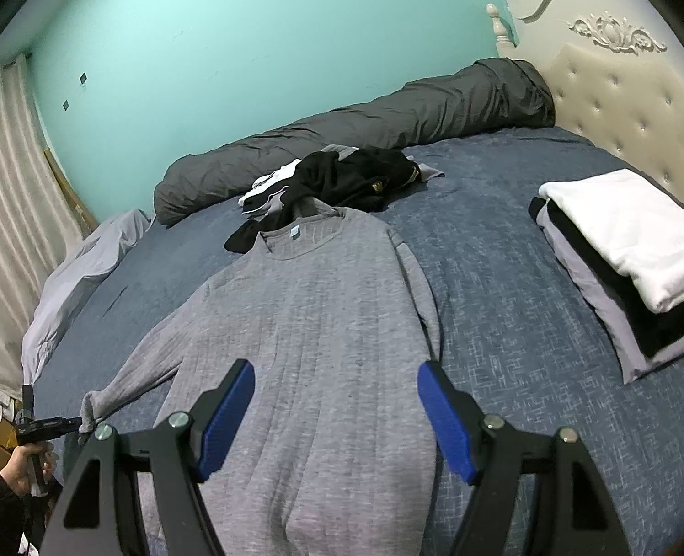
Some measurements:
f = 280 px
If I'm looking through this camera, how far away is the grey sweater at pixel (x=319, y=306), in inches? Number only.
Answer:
15.2
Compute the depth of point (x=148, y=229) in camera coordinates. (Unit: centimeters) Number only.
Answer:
121.4
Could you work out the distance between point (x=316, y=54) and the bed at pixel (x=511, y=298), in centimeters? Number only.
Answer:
114.3
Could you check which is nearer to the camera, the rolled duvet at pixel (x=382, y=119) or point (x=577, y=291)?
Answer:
point (x=577, y=291)
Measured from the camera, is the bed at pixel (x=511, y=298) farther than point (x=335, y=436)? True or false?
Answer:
true
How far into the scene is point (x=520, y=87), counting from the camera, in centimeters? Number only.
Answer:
61.8
